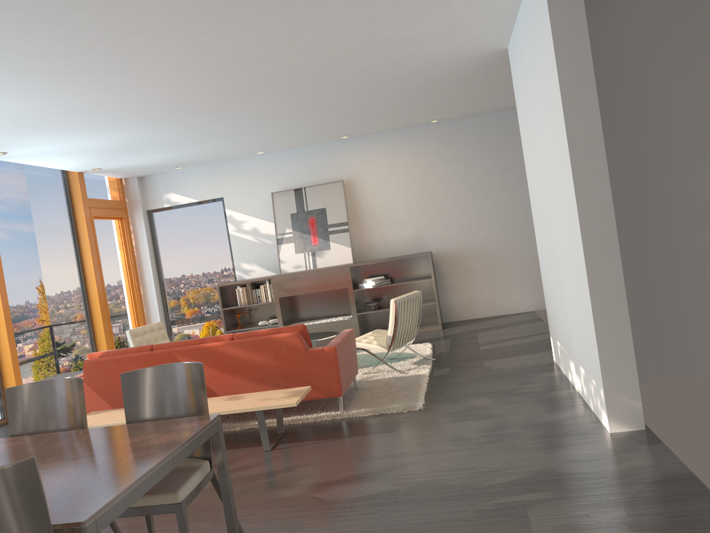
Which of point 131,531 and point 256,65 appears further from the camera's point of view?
point 256,65

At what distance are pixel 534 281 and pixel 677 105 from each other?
198 inches

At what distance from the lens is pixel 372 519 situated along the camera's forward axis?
3.27 metres

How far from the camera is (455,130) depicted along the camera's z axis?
9.63 metres

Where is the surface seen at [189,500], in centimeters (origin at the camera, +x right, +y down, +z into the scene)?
(-77, 111, 286)

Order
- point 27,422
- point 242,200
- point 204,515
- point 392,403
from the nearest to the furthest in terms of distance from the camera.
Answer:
point 27,422, point 204,515, point 392,403, point 242,200

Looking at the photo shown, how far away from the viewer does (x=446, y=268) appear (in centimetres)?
977

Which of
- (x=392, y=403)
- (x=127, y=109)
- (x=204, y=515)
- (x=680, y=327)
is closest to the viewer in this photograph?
(x=204, y=515)

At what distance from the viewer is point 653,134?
15.8 ft

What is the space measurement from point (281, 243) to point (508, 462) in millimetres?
6661

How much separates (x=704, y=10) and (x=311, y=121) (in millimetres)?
4737

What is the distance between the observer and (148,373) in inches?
132

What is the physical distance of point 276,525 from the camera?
133 inches

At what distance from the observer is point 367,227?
9.93m

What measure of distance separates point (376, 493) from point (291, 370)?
1839 millimetres

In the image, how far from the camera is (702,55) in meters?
4.73

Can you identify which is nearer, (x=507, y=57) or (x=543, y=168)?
(x=543, y=168)

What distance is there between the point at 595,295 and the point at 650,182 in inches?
57.0

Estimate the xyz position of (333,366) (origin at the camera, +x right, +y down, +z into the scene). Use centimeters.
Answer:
(-18, 89, 520)

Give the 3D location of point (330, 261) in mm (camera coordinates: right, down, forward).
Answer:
(-388, 14, 9687)

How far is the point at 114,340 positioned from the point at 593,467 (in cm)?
778

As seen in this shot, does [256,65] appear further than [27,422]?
Yes

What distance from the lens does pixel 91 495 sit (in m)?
2.21
